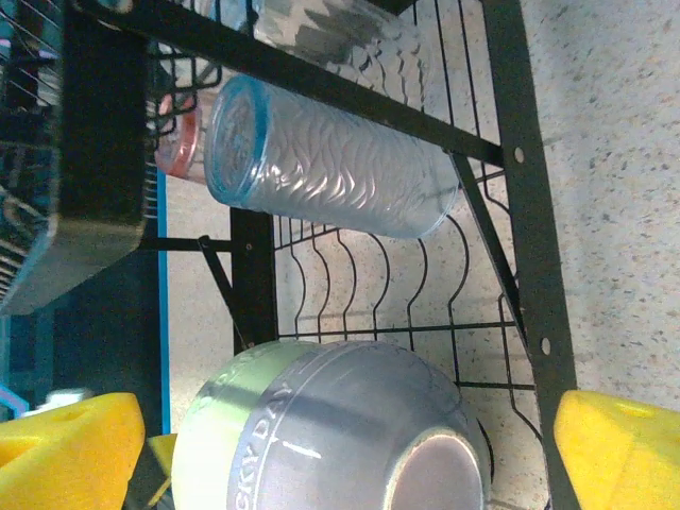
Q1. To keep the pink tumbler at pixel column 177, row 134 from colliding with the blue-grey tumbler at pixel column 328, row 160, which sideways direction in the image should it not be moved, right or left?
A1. right

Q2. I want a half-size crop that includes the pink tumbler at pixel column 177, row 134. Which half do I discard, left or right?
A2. right

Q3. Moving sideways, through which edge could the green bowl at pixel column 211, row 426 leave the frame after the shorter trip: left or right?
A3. left

